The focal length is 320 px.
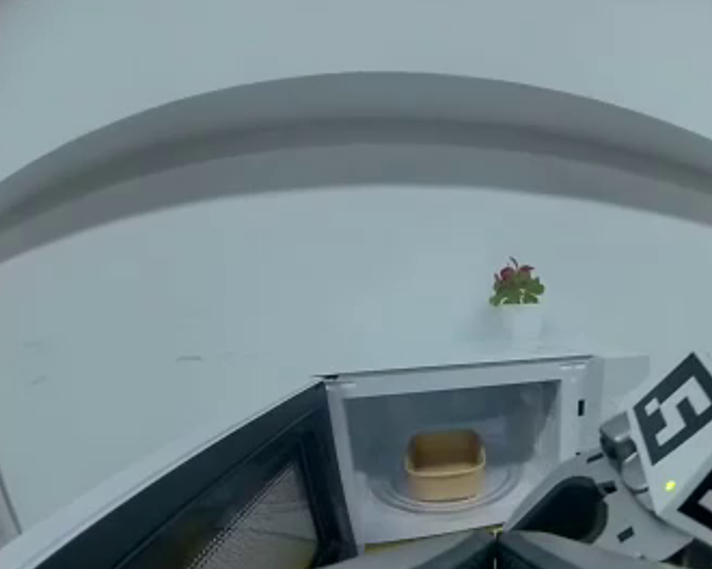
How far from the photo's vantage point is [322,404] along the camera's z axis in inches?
13.88

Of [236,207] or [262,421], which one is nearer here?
[262,421]

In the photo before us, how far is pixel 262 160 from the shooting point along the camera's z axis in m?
0.798

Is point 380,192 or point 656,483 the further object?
point 380,192

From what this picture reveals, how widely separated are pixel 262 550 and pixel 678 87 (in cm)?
110.5

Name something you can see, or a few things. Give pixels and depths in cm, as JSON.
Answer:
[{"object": "container", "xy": [443, 460], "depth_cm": 49.6}]

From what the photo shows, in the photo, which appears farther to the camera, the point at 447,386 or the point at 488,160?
the point at 488,160

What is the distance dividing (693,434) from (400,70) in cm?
68.7

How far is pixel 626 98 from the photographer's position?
0.513m

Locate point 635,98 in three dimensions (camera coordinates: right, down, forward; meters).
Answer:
(0.535, -0.452, 0.510)

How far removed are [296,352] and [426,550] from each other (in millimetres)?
691

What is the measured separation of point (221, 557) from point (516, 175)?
2.673 ft

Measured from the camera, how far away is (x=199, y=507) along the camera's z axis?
0.169 meters

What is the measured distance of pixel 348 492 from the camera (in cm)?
36.3

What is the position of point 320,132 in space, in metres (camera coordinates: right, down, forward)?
(-0.093, -0.344, 0.779)

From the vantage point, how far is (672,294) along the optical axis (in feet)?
1.950

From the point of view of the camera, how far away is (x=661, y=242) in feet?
2.015

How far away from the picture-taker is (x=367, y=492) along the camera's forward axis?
17.16 inches
